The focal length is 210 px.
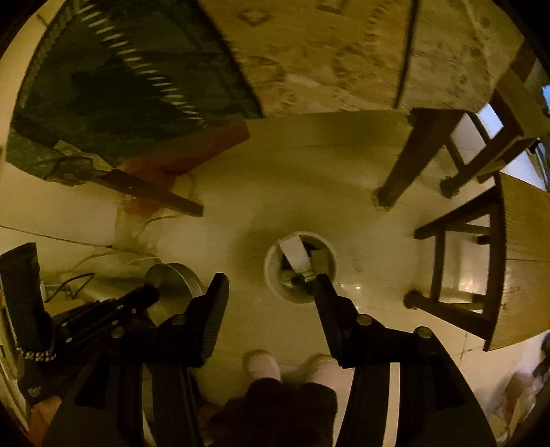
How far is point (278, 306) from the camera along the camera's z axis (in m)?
0.67

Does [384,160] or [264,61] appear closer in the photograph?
[264,61]

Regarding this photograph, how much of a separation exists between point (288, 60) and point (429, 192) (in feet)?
2.27

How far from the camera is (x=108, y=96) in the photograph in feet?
0.42

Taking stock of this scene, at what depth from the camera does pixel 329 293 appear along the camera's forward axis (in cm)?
9.4

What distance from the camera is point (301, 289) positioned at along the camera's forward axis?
58.6cm

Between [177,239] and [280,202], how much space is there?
0.46 metres

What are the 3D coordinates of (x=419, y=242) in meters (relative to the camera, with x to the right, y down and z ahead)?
(0.484, 0.047, 0.553)

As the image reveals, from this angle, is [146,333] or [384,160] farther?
[384,160]

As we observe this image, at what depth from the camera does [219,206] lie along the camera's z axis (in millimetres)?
794

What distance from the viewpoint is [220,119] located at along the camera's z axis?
196 mm

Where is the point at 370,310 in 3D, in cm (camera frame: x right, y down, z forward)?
(32.0, 26.1, 57.3)

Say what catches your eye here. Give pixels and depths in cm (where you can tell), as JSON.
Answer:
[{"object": "cloth-draped table", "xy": [309, 51], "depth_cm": 10.9}, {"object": "wooden stool", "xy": [515, 258]}]

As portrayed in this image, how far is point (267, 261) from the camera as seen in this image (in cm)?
52.5

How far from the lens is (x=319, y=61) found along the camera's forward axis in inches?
4.69

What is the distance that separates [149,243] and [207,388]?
0.70 meters

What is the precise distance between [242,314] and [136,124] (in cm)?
67.0

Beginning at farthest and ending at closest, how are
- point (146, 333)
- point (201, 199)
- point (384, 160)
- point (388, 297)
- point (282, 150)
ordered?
point (201, 199) → point (282, 150) → point (384, 160) → point (388, 297) → point (146, 333)
